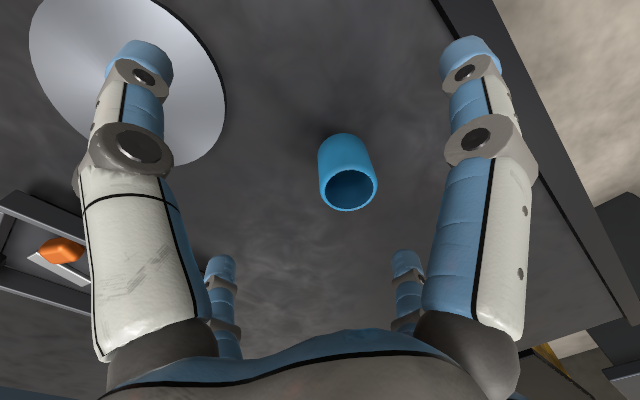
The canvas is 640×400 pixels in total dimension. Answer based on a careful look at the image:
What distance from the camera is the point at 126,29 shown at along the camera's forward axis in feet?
0.725

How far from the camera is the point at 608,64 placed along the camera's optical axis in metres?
1.102

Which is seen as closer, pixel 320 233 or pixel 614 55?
pixel 320 233

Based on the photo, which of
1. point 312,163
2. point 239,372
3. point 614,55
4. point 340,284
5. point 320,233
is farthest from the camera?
point 614,55

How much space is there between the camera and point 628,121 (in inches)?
49.69

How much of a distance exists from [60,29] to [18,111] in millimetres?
113

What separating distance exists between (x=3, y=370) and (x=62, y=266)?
0.527 m

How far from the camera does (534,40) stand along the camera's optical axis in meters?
1.036

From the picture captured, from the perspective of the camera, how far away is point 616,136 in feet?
4.293

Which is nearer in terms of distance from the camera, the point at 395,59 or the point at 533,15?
the point at 395,59

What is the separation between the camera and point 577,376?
2.857 m

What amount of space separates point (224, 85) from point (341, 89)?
0.368 feet

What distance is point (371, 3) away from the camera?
228mm

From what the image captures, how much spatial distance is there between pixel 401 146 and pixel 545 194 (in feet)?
0.723

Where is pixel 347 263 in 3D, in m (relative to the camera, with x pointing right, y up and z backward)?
(0.044, -0.101, -0.441)

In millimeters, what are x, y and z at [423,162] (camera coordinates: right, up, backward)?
(122, 44, -327)

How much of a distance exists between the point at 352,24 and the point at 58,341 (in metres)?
0.779

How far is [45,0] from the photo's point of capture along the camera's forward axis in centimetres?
21.0

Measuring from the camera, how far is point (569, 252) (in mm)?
447

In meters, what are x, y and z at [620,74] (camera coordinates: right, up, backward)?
(1.225, 0.512, -1.128)

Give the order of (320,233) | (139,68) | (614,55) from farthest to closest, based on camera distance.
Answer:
1. (614,55)
2. (320,233)
3. (139,68)

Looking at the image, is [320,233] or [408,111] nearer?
[408,111]

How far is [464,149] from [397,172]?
28.1 centimetres
